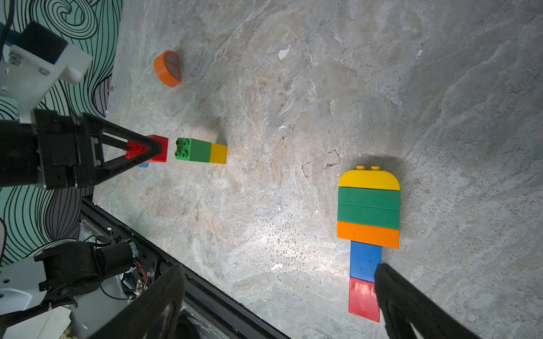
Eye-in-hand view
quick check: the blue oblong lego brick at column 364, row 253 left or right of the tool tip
Pretty sure it's right.
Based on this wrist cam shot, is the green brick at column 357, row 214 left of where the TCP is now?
No
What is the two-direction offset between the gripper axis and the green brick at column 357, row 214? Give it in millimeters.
To center the green brick at column 357, row 214 on the tool axis, the gripper moves 93mm right and 58mm down.
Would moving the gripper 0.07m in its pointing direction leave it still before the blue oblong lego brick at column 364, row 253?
Yes
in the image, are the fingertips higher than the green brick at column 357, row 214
No.
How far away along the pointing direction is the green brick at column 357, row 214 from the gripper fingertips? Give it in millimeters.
That'd be 114mm.
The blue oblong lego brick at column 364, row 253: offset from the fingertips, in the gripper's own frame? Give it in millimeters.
The gripper should go 99mm right, 91mm down and 92mm forward.
